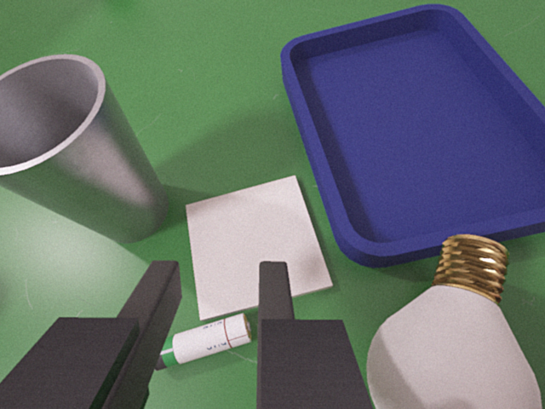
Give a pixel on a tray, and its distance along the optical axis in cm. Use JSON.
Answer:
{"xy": [428, 138], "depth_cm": 21.5}

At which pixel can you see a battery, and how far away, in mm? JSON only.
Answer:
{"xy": [204, 341], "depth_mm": 158}

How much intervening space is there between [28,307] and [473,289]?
23.7 centimetres

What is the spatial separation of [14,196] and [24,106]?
112 millimetres

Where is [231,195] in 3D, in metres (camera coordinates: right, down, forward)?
(-0.027, -0.006, 0.208)

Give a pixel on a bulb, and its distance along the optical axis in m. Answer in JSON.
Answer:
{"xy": [454, 340], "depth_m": 0.113}

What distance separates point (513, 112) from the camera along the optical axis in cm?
21.1

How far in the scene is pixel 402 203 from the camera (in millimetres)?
195

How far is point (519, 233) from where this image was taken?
0.568 feet

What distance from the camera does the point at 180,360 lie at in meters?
0.16

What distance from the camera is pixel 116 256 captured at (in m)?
0.20

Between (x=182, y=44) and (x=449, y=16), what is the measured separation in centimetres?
22.0

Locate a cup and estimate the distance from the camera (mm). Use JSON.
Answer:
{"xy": [79, 169], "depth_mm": 131}

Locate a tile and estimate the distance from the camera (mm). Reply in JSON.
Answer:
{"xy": [249, 240], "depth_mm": 191}

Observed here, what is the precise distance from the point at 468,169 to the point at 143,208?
19.3 cm

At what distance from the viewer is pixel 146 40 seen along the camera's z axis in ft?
1.01

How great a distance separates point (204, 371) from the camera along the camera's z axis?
0.17m

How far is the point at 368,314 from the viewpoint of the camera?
0.17 m

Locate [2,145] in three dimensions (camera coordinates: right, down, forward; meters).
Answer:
(-0.130, -0.028, 0.150)
